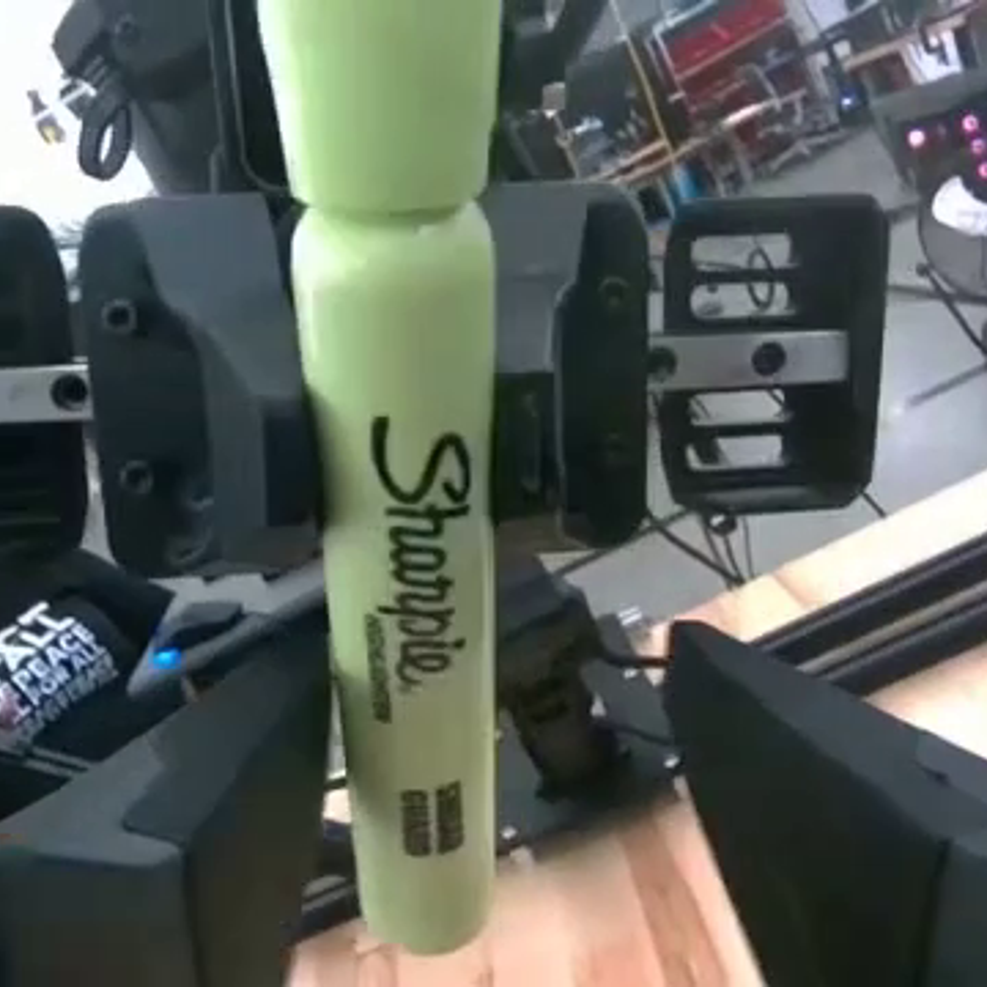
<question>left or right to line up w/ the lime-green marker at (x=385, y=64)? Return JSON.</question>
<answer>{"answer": "left"}</answer>
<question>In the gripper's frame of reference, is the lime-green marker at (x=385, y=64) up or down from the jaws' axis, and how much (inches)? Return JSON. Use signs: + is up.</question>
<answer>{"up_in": 2.5}</answer>
